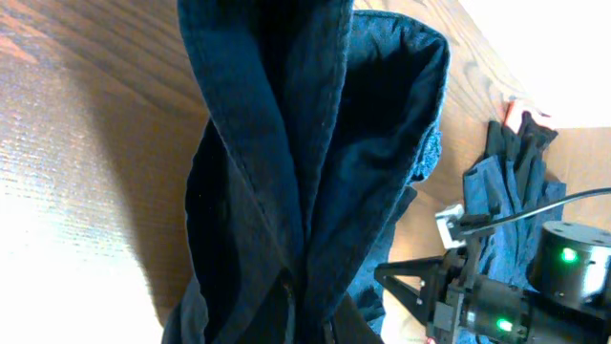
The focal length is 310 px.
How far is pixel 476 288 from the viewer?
0.992 ft

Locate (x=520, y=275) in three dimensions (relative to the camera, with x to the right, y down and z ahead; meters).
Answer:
(0.492, 0.238, 0.709)

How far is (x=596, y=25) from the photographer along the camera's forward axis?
490 mm

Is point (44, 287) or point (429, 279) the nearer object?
point (44, 287)

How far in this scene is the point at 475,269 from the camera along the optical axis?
0.313 metres

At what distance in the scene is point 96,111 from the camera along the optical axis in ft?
0.750

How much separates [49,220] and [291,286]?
22.8cm

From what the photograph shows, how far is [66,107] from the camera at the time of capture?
217 millimetres

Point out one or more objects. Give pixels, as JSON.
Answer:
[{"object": "navy garment", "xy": [305, 172]}]

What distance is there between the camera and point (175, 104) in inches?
10.31

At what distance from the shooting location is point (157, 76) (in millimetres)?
251

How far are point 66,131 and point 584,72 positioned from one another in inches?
33.29

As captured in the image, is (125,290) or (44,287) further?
(125,290)

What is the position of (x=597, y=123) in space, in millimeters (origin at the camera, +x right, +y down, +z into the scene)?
(763, -129, 809)

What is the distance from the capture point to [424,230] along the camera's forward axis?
0.528m

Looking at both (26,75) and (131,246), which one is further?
(131,246)

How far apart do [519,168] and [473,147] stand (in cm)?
18.4

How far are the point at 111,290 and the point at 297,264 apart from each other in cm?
23.6
